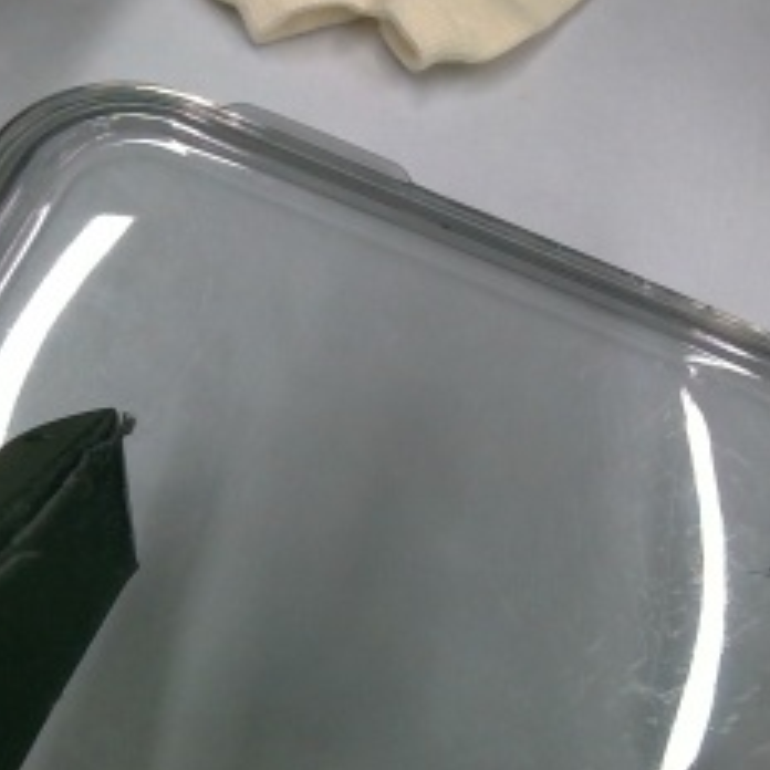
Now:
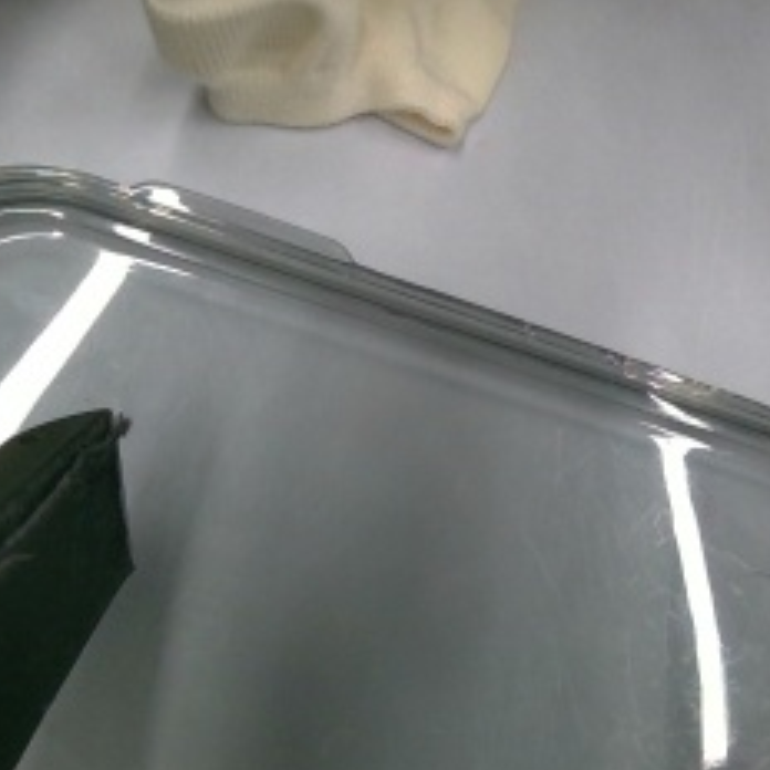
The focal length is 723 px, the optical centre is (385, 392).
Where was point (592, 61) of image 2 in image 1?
[620, 32]
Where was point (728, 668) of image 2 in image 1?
[727, 546]
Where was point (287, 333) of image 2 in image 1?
[351, 236]
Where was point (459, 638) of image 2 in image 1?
[494, 498]
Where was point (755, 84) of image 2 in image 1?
[766, 62]
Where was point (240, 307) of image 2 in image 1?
[312, 211]
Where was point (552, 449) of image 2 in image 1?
[577, 352]
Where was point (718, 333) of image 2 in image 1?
[726, 269]
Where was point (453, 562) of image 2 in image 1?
[489, 435]
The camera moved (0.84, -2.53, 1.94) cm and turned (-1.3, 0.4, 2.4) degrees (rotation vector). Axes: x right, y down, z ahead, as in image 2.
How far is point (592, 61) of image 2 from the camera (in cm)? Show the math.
Same point in image 1: (620, 32)
Lens distortion: small
With the camera's turn undone = (620, 32) rotated by (1.3, -0.4, -2.4) degrees = (601, 3)
Disparity in y = 3 − 61 = -58 px
Pixels from centre = 3 − 392 = -389 px
Depth = (focal length × move down − pixels from centre × move ahead) / disparity = (723 × (-2.53) − (-389) × 1.94) / (-58) = (-1829.19 − (-754.66)) / (-58) = -1074.53 / (-58) = 18.5 cm
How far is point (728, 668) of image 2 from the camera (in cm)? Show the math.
Same point in image 1: (727, 546)
Lens distortion: small
With the camera's turn undone = (727, 546) rotated by (1.3, -0.4, -2.4) degrees = (725, 514)
Disparity in y = 514 − 668 = -154 px
Pixels from centre = 514 − 392 = 122 px
Depth = (focal length × move down − pixels from centre × move ahead) / disparity = (723 × (-2.53) − 122 × 1.94) / (-154) = (-1829.19 − 236.68) / (-154) = -2065.87 / (-154) = 13.4 cm
